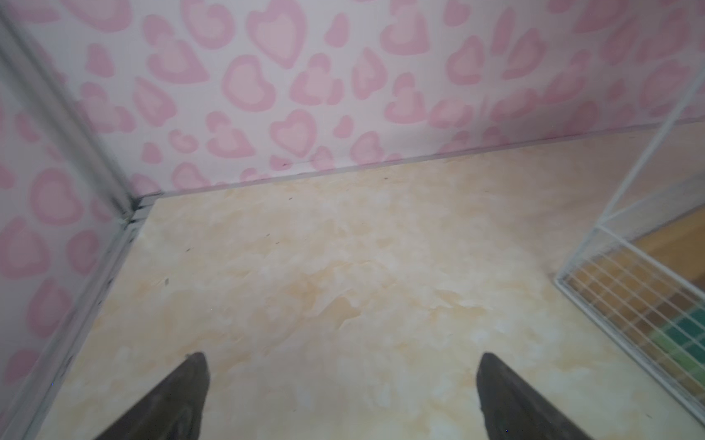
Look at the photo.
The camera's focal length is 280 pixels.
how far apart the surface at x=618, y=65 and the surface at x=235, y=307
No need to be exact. 64 cm.
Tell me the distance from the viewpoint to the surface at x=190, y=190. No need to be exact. 46 cm.
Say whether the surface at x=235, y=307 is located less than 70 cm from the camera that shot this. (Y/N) Y.
